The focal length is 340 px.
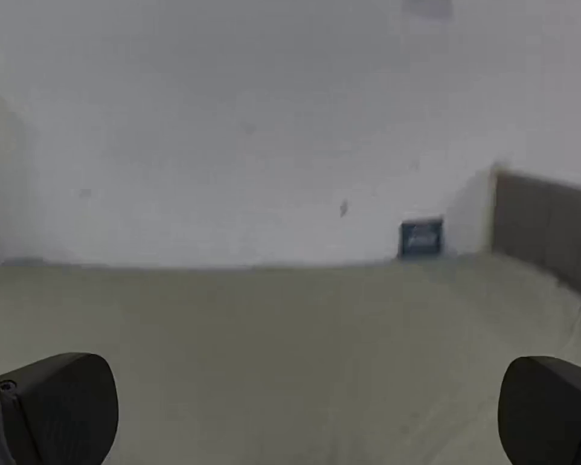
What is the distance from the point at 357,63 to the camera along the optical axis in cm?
109.9

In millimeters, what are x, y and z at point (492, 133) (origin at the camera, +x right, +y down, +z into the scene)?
(817, -385, 1187)

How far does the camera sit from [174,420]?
1.649 feet

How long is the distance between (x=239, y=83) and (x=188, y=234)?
22.45 inches

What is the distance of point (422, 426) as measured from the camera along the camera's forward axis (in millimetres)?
471

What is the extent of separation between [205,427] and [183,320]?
1.270 feet

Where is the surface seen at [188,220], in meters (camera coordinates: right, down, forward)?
(-0.373, -0.038, 1.221)

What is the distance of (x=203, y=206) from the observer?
47.66 inches

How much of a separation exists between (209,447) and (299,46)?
1.163 m

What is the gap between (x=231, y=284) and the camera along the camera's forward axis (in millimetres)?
1091

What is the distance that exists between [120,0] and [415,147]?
1257 millimetres

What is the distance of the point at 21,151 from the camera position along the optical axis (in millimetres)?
1114

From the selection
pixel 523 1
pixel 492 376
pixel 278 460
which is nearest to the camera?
pixel 278 460

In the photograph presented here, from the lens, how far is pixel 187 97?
3.626 ft

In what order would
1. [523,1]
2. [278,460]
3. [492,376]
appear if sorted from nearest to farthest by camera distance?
[278,460], [492,376], [523,1]

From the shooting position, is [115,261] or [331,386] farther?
[115,261]

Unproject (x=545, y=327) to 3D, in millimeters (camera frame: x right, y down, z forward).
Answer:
(583, 241, 641)

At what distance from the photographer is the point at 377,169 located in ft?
3.959

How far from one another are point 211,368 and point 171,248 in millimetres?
687

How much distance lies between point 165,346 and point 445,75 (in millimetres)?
1276

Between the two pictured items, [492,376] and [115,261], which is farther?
[115,261]

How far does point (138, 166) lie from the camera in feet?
3.810

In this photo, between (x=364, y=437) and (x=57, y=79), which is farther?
(x=57, y=79)
